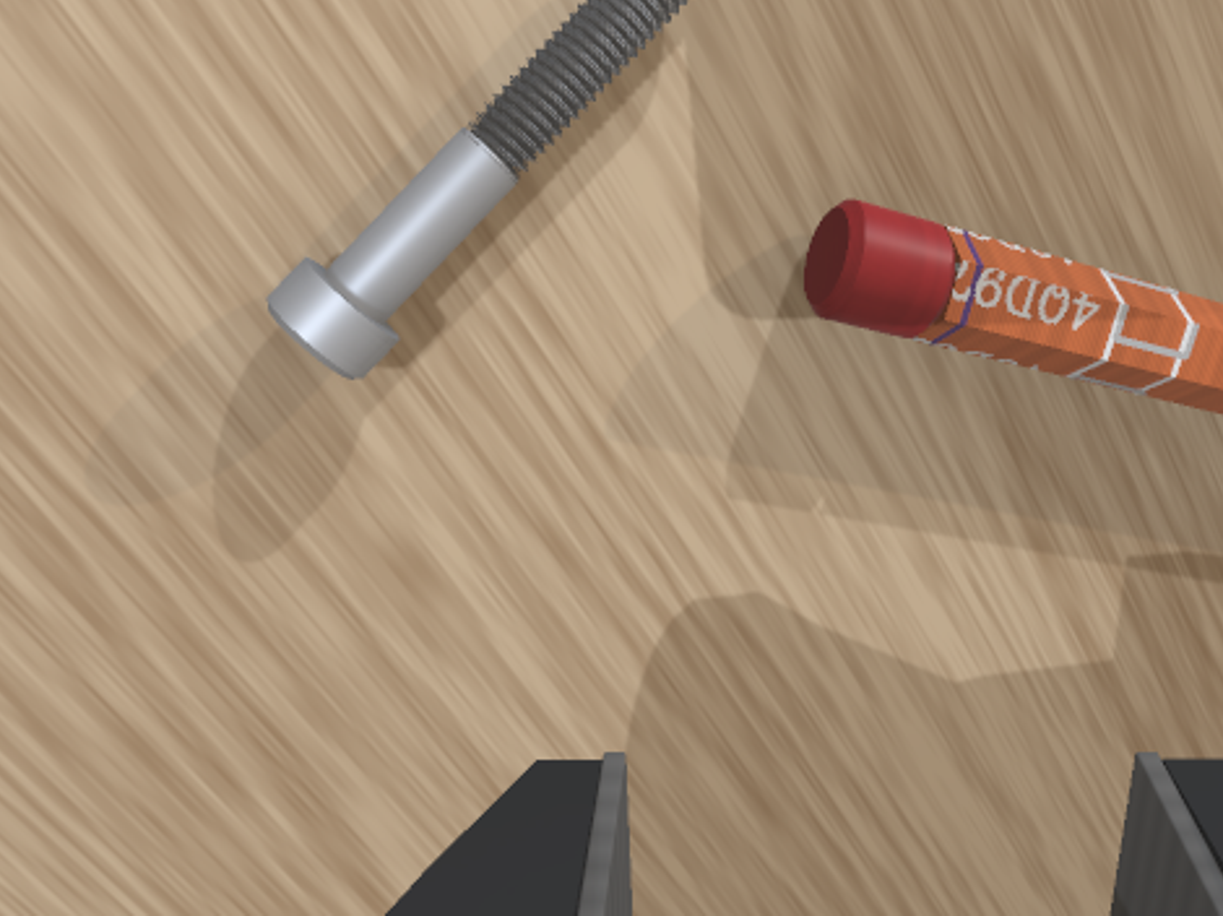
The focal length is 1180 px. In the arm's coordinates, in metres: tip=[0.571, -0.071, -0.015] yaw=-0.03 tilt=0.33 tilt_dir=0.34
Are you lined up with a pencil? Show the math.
Pencil: at (1169, 344)
Spot straight below the gripper: (725, 632)
Offset right in the picture ≈ 0.040 m
Offset up in the picture ≈ 0.027 m
Picture right, in the arm's axes = (cos(yaw), sin(yaw)) = (cos(-0.03), sin(-0.03)) = (1.000, -0.030)
Picture up, in the arm's axes = (-sin(yaw), cos(yaw)) = (0.030, 1.000)
Move = offset right × picture right + offset up × picture up = 0.040 × (1.000, -0.030) + 0.027 × (0.030, 1.000) = (0.041, 0.026) m
Goal = tip + move = (0.571, -0.071) + (0.041, 0.026) = (0.612, -0.045) m
Length of the move = √(0.041² + 0.026²) = 0.049 m
Lined up (within 0.02 m)? 0.049 ≥ 0.02, so no
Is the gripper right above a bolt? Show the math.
Bolt: at (467, 178)
Spot straight below the gripper: (725, 632)
Offset right in the picture ≈ -0.023 m
Offset up in the picture ≈ 0.043 m
Picture right, in the arm's axes = (cos(yaw), sin(yaw)) = (cos(-0.03), sin(-0.03)) = (1.000, -0.030)
Picture up, in the arm's axes = (-sin(yaw), cos(yaw)) = (0.030, 1.000)
Move = offset right × picture right + offset up × picture up = -0.023 × (1.000, -0.030) + 0.043 × (0.030, 1.000) = (-0.022, 0.044) m
Goal = tip + move = (0.571, -0.071) + (-0.022, 0.044) = (0.549, -0.027) m
Length of the move = √((-0.022)² + 0.044²) = 0.049 m
Lined up (within 0.02 m)? 0.049 ≥ 0.02, so no
